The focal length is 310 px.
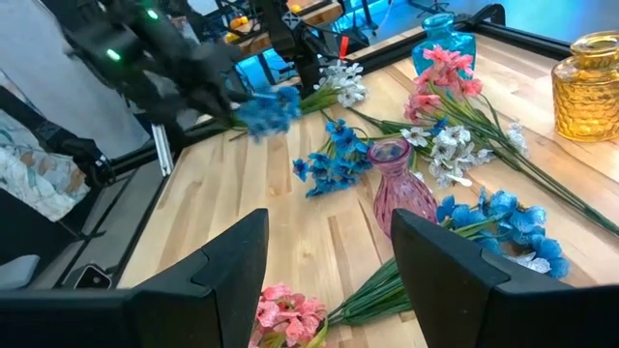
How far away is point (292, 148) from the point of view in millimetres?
575

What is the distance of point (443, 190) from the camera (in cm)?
35.8

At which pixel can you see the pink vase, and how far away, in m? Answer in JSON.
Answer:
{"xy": [403, 196], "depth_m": 0.287}

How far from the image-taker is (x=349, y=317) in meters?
0.278

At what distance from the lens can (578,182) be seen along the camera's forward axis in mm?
305

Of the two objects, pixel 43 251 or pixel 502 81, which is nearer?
pixel 502 81

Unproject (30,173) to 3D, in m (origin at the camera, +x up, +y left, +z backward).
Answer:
(-0.022, 2.137, -2.392)

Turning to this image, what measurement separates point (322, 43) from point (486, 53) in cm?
33.0

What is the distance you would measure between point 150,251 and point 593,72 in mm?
597

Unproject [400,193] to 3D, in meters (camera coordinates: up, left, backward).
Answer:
(-0.021, -0.085, -0.286)

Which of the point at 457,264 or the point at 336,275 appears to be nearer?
the point at 457,264

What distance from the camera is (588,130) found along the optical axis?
0.330 metres

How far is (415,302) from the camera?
0.089 m

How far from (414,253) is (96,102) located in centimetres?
388.4

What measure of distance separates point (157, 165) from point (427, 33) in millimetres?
654

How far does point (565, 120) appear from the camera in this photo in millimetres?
342

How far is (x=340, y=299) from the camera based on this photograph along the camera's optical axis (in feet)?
0.998
